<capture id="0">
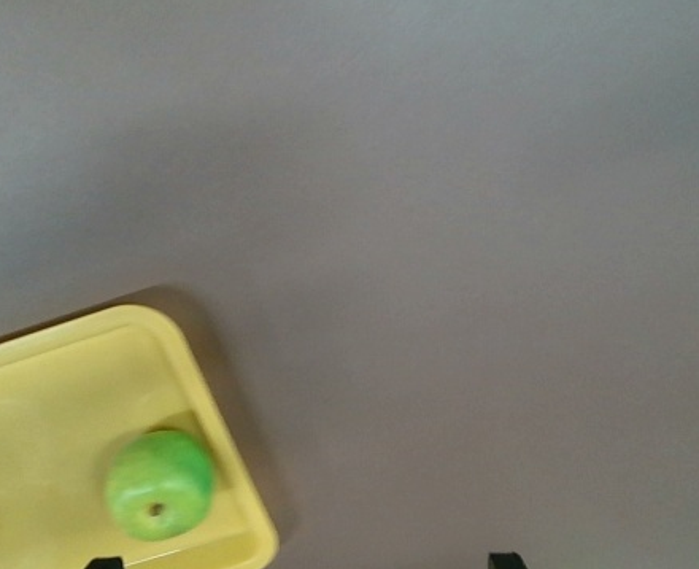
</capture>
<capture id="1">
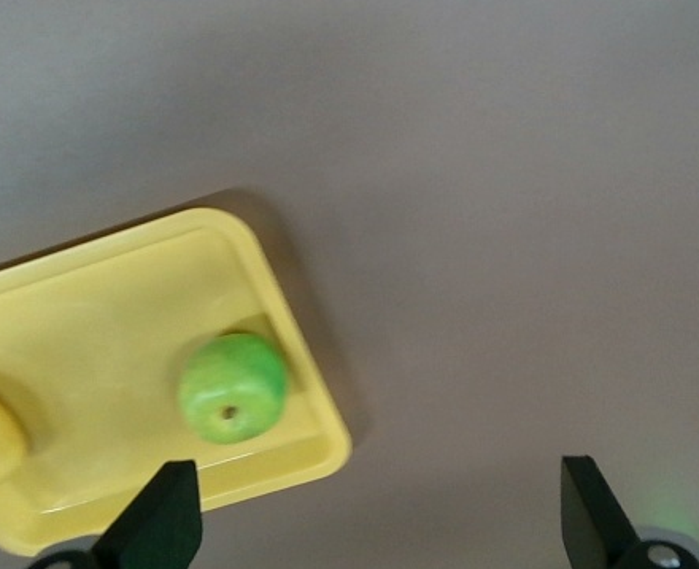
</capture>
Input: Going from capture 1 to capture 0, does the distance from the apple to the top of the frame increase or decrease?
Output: Increase
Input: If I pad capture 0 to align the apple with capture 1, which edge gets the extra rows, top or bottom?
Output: Bottom
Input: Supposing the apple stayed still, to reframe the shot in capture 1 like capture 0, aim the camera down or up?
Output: Up
